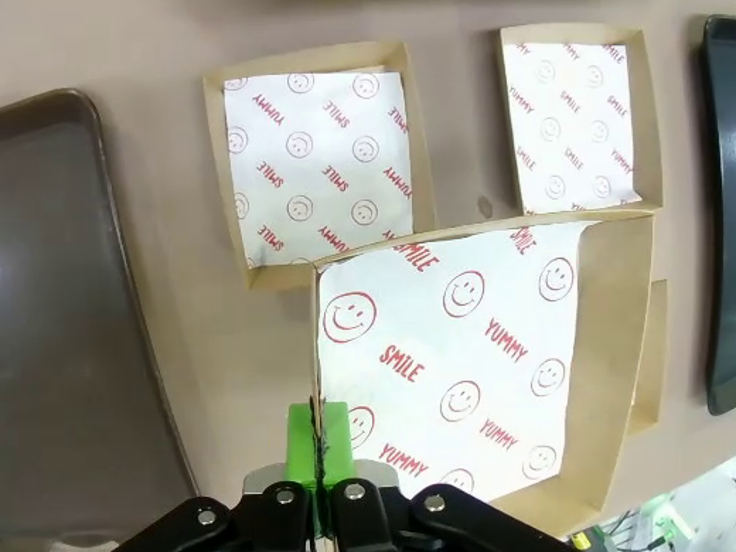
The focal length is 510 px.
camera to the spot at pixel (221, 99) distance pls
approximately 12.6 in
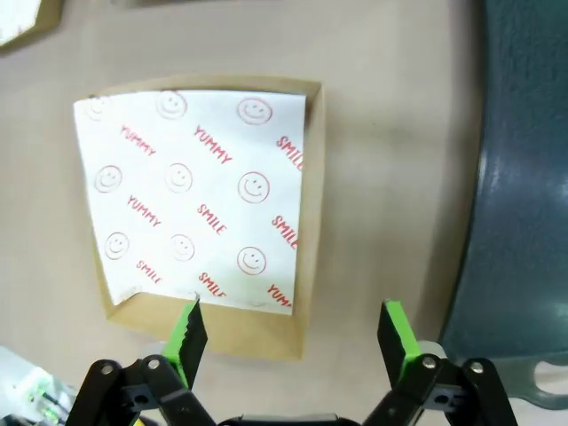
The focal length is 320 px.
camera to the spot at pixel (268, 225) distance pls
approximately 7.2 in
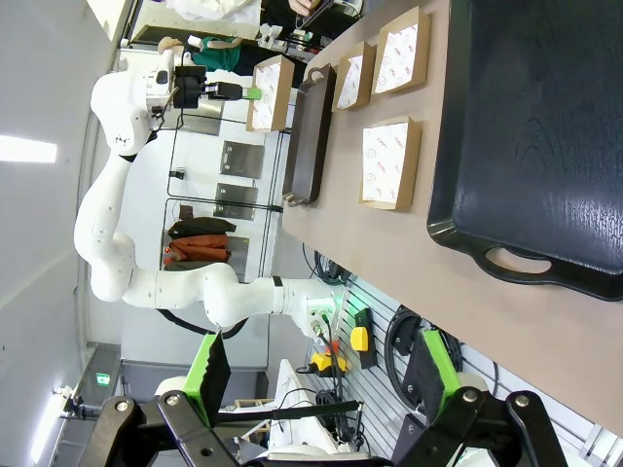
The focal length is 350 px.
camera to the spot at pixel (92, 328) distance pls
approximately 154.7 in
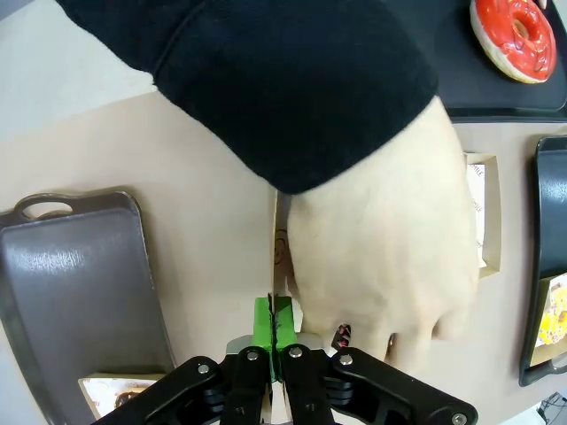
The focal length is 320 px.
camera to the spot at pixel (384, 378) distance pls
approximately 3.4 in
